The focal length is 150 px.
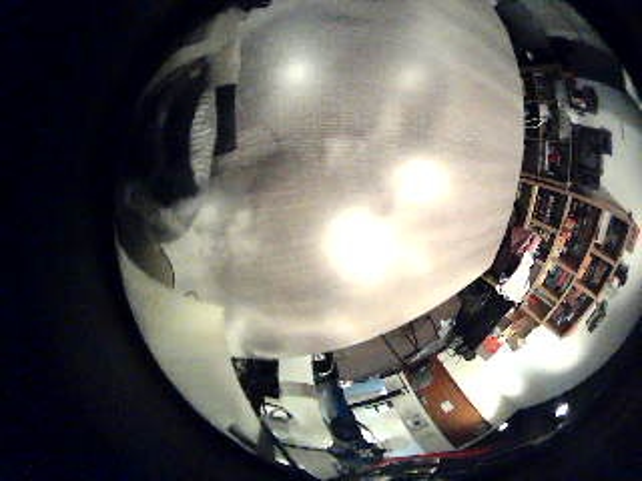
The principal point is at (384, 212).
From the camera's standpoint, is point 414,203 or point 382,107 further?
point 414,203

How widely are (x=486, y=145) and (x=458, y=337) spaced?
2.82 m

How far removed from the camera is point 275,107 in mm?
91

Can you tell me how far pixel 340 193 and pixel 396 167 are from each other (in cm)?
6.1

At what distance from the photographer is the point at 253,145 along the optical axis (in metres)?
0.10

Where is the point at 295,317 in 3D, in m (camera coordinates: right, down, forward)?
(-0.127, 0.151, 0.166)

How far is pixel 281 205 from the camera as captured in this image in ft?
0.40

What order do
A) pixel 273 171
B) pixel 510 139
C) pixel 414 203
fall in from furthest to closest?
pixel 510 139
pixel 414 203
pixel 273 171

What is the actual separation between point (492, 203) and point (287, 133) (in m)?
0.30

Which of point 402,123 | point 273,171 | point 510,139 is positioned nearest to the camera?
point 273,171

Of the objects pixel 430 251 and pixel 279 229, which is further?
pixel 430 251

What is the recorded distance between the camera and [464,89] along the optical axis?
0.472 feet

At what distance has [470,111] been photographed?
15.7 centimetres

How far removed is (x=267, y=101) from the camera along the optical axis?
0.283 feet

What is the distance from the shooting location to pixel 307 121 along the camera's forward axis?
106 mm

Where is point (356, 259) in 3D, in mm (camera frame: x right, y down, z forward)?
(-34, 55, 168)

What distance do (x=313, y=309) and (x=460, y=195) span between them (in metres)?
0.26

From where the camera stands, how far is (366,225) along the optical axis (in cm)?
15.8

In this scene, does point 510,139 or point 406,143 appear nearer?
point 406,143

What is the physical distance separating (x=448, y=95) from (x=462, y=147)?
67 mm

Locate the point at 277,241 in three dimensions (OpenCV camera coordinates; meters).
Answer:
(-0.107, 0.030, 0.129)

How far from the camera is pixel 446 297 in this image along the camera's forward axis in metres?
0.28

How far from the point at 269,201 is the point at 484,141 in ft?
0.90
